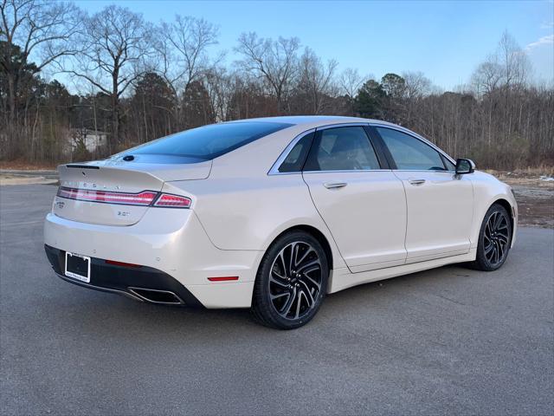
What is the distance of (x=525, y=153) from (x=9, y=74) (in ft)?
159

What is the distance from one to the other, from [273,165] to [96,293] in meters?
2.20

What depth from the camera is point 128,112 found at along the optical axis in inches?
2255

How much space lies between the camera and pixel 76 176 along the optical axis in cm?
371

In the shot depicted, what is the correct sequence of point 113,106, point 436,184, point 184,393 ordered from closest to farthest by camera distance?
point 184,393 → point 436,184 → point 113,106

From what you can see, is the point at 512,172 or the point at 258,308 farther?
the point at 512,172

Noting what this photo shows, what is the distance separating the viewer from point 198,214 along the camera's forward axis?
3.22 meters

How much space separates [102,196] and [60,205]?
1.89 ft

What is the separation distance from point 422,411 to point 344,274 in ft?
5.15

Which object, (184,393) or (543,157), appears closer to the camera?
(184,393)

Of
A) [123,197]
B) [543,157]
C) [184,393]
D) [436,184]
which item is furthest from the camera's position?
[543,157]

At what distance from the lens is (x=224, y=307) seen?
341 centimetres

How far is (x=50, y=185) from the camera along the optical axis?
20.8 metres

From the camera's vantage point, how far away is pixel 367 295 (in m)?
4.75

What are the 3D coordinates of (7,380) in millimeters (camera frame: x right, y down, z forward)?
(-1590, 1013, 2955)

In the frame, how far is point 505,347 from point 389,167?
184 centimetres

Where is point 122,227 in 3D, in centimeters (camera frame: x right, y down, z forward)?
(-102, 13, 330)

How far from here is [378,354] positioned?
11.0 ft

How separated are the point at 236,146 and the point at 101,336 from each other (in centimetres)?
170

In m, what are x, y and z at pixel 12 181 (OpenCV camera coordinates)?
(-12.13, -1.21, 22.98)

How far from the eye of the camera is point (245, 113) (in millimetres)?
57531

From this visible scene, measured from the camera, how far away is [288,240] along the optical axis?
145 inches

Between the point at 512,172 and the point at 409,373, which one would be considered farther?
the point at 512,172
